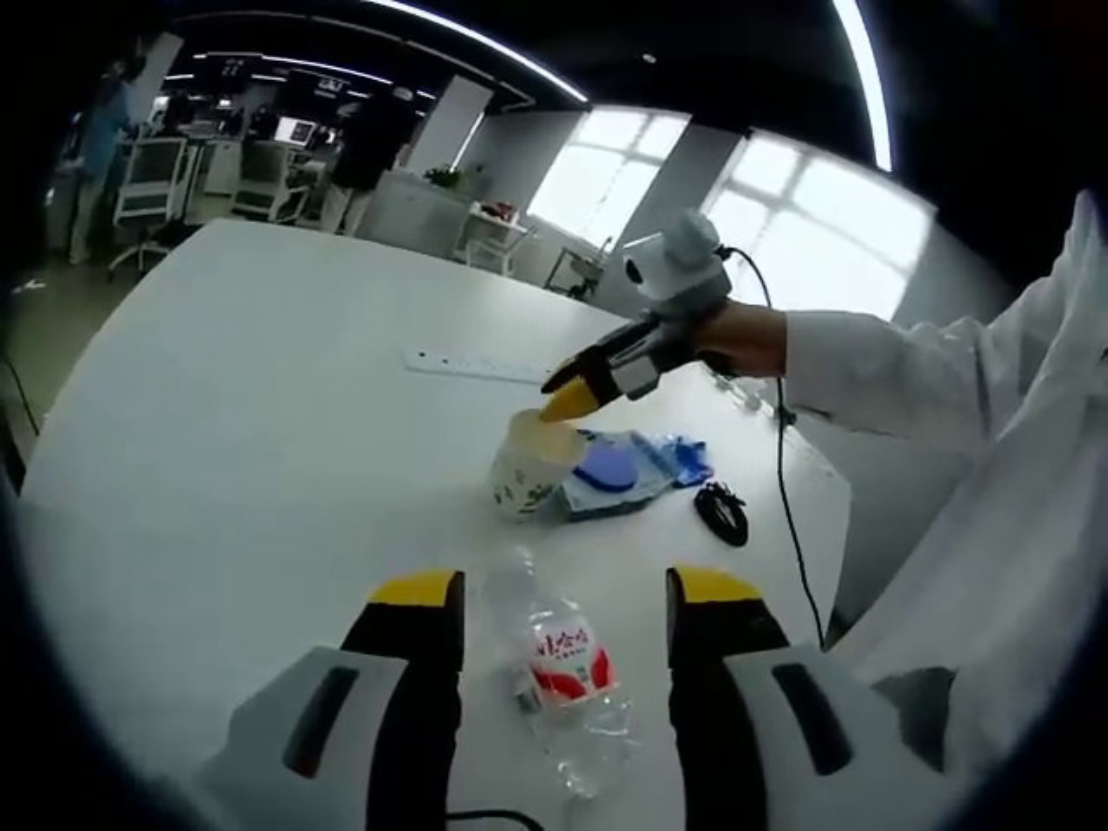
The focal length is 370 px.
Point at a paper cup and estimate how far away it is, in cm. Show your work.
Pixel: (541, 454)
Endpoints: (499, 451), (561, 482)
Apparent span = sqrt((561 - 499)**2 + (482 - 451)**2) = 69 px
Actual span ~ 5.4 cm
Distance = focal length * actual span / apparent span = 370 * 5.4 / 69 = 29.0 cm
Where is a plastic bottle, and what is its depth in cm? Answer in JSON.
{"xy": [563, 679], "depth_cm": 15.3}
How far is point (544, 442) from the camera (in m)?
0.293
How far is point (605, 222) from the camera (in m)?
3.418
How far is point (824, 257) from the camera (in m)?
1.917
